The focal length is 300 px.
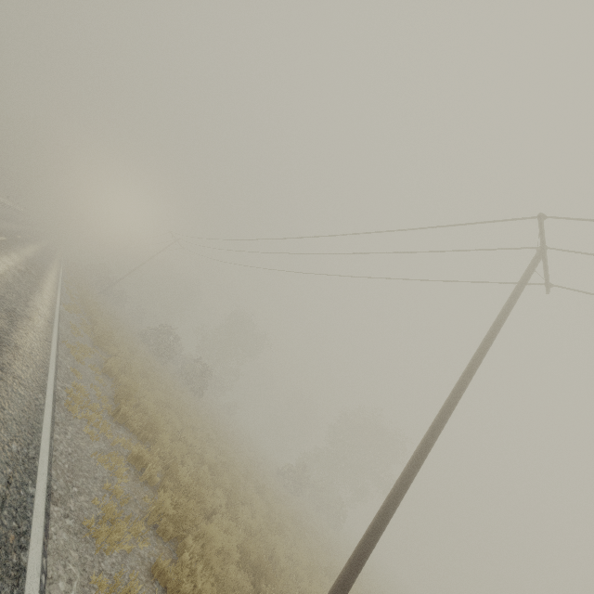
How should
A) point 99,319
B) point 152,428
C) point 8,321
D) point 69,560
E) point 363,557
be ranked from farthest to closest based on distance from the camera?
point 99,319, point 152,428, point 8,321, point 363,557, point 69,560

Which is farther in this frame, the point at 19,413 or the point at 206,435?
the point at 206,435

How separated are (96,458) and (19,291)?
7819 mm

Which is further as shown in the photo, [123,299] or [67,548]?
[123,299]

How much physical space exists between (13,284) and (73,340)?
284 cm

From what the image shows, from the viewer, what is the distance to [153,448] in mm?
8609

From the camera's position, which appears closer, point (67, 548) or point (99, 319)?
point (67, 548)

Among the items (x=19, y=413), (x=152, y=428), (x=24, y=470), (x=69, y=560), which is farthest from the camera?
(x=152, y=428)

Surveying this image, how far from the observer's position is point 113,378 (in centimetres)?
1216

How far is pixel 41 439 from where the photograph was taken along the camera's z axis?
4.87 metres

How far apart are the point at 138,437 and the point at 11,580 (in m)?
6.59

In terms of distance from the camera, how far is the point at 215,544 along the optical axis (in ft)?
20.0

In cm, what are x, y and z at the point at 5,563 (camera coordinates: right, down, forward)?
(-281, 257, 286)

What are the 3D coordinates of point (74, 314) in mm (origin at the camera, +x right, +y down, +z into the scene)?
(-12314, 951, 16453)

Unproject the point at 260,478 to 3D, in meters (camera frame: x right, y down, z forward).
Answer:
(-2.40, 11.87, 19.42)

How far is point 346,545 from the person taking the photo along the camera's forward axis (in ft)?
89.9

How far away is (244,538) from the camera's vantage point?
8797 mm

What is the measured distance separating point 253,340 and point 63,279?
3041cm

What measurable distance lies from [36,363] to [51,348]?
1946 mm

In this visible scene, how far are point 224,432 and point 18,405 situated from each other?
20.1 m
